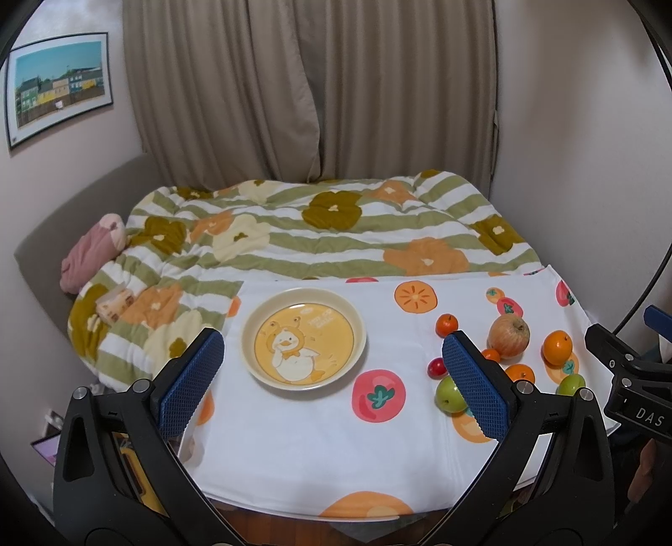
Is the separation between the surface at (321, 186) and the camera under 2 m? Yes.
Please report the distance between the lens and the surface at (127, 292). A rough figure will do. 0.68 m.
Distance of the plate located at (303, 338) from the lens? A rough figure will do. 0.40 m.
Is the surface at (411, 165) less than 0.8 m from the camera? No.
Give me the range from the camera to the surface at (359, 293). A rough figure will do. 0.48 m.
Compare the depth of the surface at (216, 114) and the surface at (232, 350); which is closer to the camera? The surface at (232, 350).
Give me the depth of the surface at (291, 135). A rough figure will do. 1.15 m.
